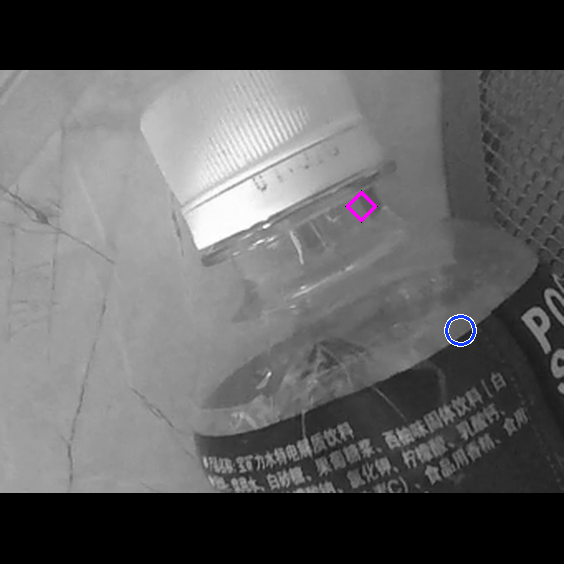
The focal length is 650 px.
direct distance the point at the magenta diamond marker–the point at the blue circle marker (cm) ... 2
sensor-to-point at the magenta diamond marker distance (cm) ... 9
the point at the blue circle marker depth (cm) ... 7
